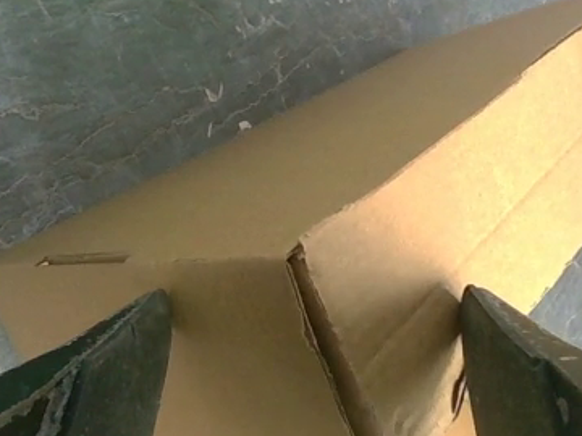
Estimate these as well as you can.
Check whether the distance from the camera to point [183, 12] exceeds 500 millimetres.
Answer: no
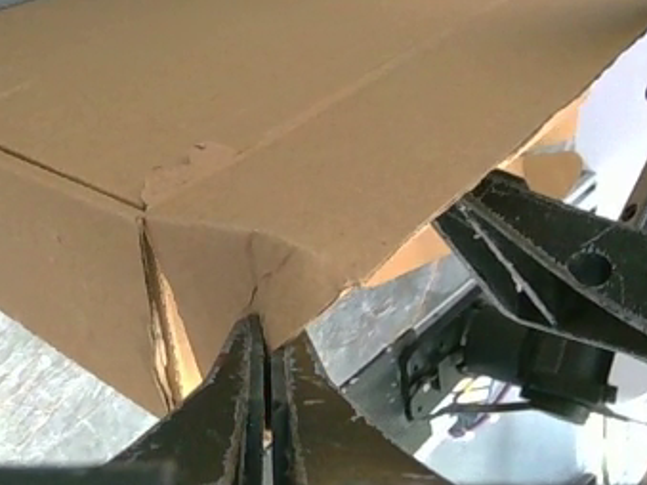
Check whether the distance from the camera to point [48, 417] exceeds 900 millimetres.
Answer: no
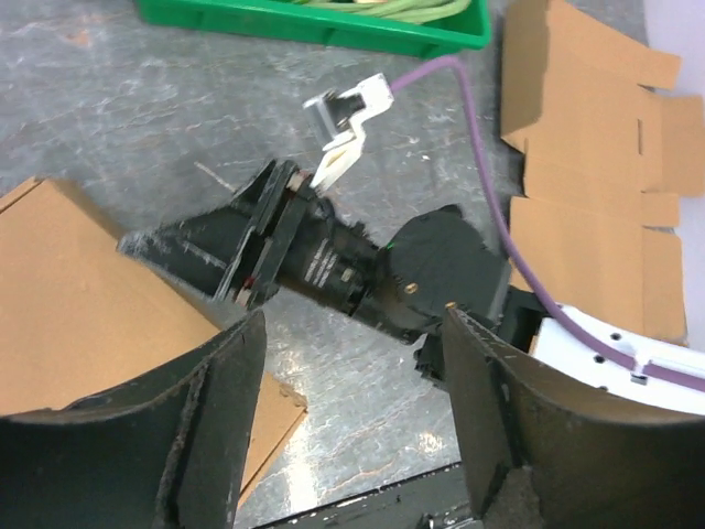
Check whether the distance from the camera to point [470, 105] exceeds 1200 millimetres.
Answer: no
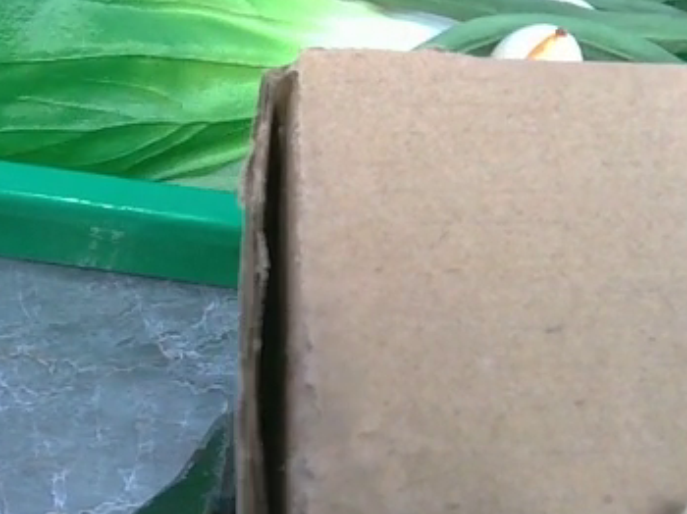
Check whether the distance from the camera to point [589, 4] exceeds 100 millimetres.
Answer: yes
